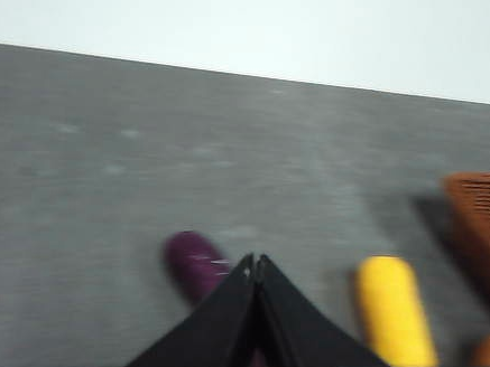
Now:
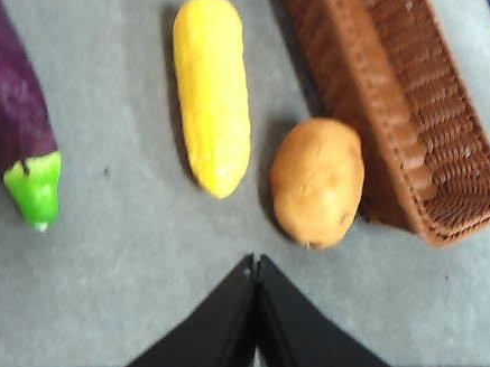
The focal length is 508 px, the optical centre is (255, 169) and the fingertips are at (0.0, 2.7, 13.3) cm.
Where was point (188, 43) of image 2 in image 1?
[364, 292]
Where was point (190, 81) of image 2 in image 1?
[369, 319]
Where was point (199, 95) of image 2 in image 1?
[375, 328]
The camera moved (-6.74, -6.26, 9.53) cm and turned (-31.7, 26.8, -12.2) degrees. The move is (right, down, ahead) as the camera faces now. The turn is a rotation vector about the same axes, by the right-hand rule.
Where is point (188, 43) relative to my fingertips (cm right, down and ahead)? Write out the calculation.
In image 1: (364, 292)
Lens distortion: small
With the camera's turn undone = (364, 292) rotated by (31.7, -26.8, 12.2) degrees = (119, -7)
Parallax in x = 119 - 188 = -69 px
Pixels from centre = 119 - 255 = -136 px
Depth = (focal length * move right - pixels from centre * move ahead) / parallax = (508 * (-6.74) - (-136) * 9.53) / (-69) = (-3423.92 - (-1296.08)) / (-69) = -2127.84 / (-69) = 30.8 cm
Right of the camera = (x - centre x) * depth / focal length = (188 - 255) * 30.8 / 508 = -4.1 cm
Down from the camera = (y - centre y) * depth / focal length = (43 - 169) * 30.8 / 508 = -7.6 cm
Offset = (right, down, depth) - fingertips = (-4.1, -7.6, 30.8) - (0.0, 2.7, 13.3) = (-4.1, -10.3, 17.5) cm
Is that point where the fingertips would close? no
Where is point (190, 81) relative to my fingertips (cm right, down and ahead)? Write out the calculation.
In image 1: (369, 319)
Lens distortion: small
With the camera's turn undone = (369, 319) rotated by (31.7, -26.8, 12.2) degrees = (119, 21)
Parallax in x = 119 - 190 = -71 px
Pixels from centre = 119 - 255 = -136 px
Depth = (focal length * move right - pixels from centre * move ahead) / parallax = (508 * (-6.74) - (-136) * 9.53) / (-71) = (-3423.92 - (-1296.08)) / (-71) = -2127.84 / (-71) = 30.0 cm
Right of the camera = (x - centre x) * depth / focal length = (190 - 255) * 30.0 / 508 = -3.8 cm
Down from the camera = (y - centre y) * depth / focal length = (81 - 169) * 30.0 / 508 = -5.2 cm
Offset = (right, down, depth) - fingertips = (-3.8, -5.2, 30.0) - (0.0, 2.7, 13.3) = (-3.8, -7.9, 16.7) cm
Is that point where the fingertips would close? no
